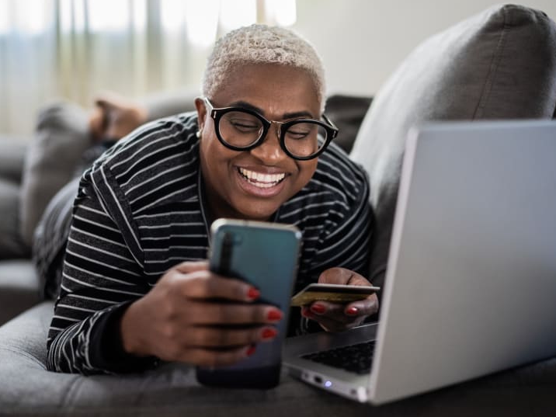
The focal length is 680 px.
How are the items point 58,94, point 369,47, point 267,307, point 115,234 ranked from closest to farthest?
point 267,307
point 115,234
point 369,47
point 58,94

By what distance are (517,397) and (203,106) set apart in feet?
2.18

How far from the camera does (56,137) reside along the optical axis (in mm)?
2225

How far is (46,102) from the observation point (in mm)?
2955

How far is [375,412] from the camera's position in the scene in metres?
0.74

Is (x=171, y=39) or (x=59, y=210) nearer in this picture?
(x=59, y=210)

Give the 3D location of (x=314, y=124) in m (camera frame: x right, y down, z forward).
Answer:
(0.06, -0.13, 1.07)

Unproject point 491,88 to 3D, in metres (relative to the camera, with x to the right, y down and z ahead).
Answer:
(0.36, -0.20, 1.17)

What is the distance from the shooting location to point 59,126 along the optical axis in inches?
88.4

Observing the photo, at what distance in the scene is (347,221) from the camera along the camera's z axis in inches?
50.1

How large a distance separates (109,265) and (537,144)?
24.7 inches

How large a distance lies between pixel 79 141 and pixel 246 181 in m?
1.31

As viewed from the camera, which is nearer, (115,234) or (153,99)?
(115,234)

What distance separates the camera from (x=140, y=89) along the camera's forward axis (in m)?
2.93

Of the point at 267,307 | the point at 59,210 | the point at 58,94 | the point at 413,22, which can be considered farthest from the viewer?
the point at 58,94

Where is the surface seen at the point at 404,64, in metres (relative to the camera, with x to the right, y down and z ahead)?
(0.29, -0.33, 1.55)

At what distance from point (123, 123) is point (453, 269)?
158cm

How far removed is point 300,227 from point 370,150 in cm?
32

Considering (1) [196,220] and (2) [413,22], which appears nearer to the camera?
(1) [196,220]

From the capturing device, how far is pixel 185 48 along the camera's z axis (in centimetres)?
287

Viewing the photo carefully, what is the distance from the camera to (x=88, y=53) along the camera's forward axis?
290cm

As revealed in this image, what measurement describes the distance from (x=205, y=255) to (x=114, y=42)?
204 cm

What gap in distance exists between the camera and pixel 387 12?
7.45 feet
